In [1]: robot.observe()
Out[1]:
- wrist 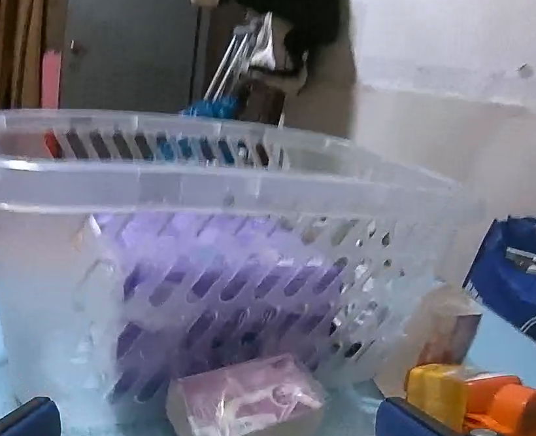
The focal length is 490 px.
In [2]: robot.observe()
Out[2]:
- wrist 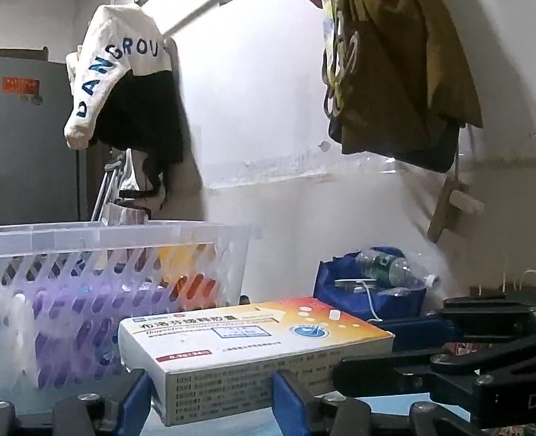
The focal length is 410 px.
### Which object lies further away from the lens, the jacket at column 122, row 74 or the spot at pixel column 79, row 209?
The spot at pixel column 79, row 209

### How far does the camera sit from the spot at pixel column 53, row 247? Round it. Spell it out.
Nine inches

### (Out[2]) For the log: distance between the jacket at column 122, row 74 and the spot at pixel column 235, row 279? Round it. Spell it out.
Forty-eight inches

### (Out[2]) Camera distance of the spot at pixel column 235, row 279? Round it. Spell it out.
Fourteen inches

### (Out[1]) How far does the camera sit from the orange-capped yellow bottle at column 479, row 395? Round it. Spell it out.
Eight inches

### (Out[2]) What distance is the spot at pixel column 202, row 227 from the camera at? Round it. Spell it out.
Twelve inches

